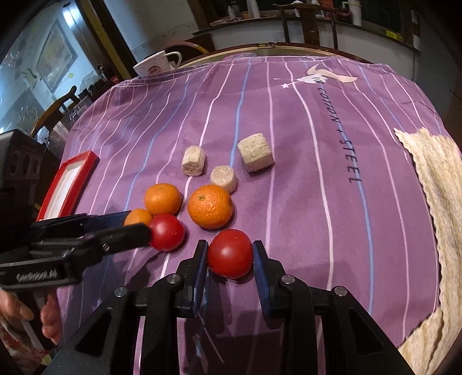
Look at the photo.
Input: Looking at the picture, what's the actual width of the orange seen at x=210, y=208, in mm?
Output: 35 mm
Input: How far is the red tomato seen at x=230, y=254 from where the picture was taken, in mm?
Output: 104 mm
Input: quick check: the white mug seen at x=154, y=64 or the orange seen at x=210, y=208 closer to cam?
Output: The orange
